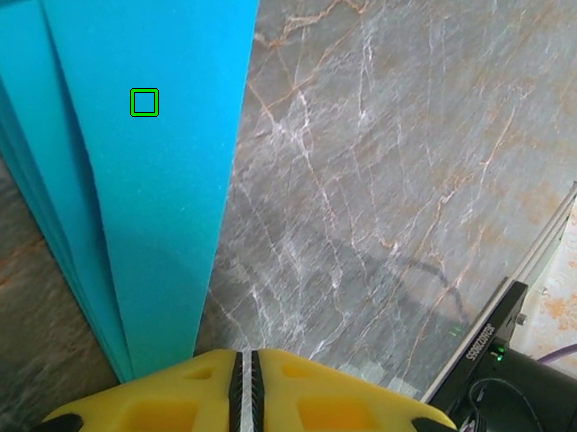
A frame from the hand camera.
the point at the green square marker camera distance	57 millimetres.
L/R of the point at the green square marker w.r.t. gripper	Left.
